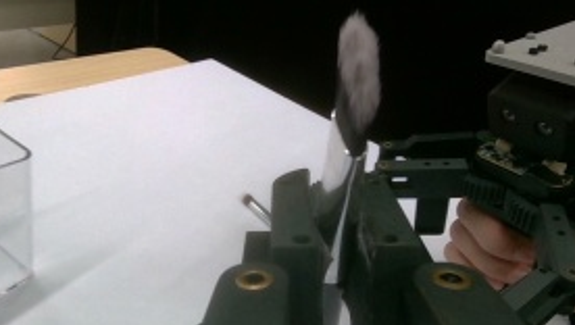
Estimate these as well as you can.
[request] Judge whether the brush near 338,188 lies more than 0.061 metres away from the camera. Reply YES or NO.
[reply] YES
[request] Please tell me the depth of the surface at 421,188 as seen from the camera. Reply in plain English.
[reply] The surface at 421,188 lies at roughly 0.239 metres from the camera.
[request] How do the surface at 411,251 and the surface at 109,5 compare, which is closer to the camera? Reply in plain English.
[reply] Comparing the surface at 411,251 with the surface at 109,5, the nearer to the camera is the surface at 411,251.
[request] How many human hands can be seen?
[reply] One hand, partly visible.
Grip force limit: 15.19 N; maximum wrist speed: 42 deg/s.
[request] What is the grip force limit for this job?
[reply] The grip force limit is 15.19 N.
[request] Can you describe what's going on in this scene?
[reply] A dark gripper is holding a brush with fluffy, pale bristles upright over a white surface. A clear container sits at the left edge, and a thin stick-like object lies behind the gripper. On the right, a hand is partly visible behind another dark mechanical device, against a black background.
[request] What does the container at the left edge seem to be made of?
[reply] It seems to be made of clear plastic or glass.
